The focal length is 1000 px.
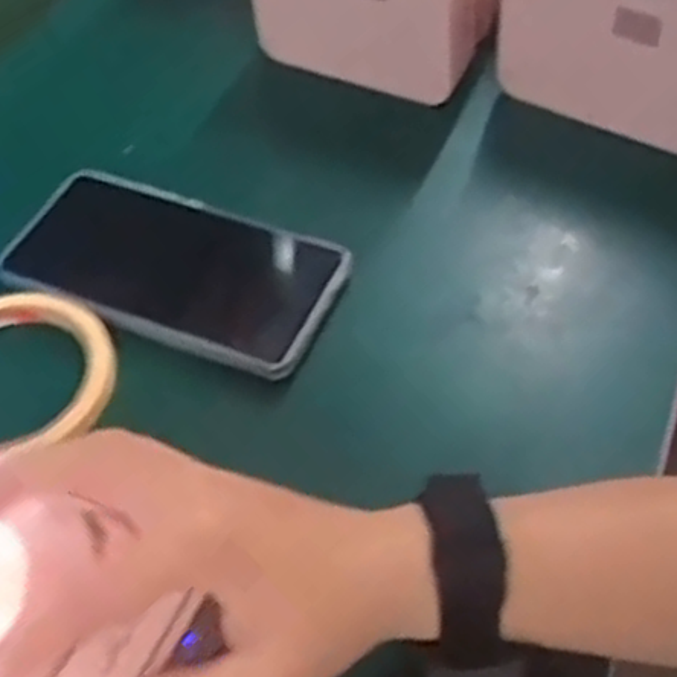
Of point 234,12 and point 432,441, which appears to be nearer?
point 432,441

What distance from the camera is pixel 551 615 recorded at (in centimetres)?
36.2

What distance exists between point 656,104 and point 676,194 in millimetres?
50

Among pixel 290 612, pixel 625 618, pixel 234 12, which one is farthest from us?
pixel 234 12

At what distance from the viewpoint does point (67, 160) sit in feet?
1.912

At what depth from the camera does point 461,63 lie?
0.557m

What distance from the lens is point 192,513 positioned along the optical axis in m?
0.323

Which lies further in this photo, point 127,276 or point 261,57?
point 261,57

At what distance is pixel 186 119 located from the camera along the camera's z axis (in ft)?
1.891

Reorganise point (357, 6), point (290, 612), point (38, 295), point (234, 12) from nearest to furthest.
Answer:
point (290, 612) < point (38, 295) < point (357, 6) < point (234, 12)

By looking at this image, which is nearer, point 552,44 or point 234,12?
point 552,44

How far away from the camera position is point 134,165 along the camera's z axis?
0.570 metres

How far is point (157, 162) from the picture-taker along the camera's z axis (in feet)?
1.864

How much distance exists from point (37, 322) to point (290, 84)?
0.671 ft

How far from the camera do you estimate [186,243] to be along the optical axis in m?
0.530

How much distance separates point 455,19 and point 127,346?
0.803 feet

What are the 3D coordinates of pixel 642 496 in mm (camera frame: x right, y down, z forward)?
(118, 61, 389)

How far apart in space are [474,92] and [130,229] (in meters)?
0.210

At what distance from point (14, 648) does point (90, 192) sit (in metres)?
0.259

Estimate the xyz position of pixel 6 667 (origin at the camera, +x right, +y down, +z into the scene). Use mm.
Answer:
(-111, 110, 360)

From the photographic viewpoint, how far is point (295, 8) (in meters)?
0.569

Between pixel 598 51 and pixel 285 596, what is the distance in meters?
0.333

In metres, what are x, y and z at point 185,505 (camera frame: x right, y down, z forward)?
(-0.047, 0.051, 0.324)
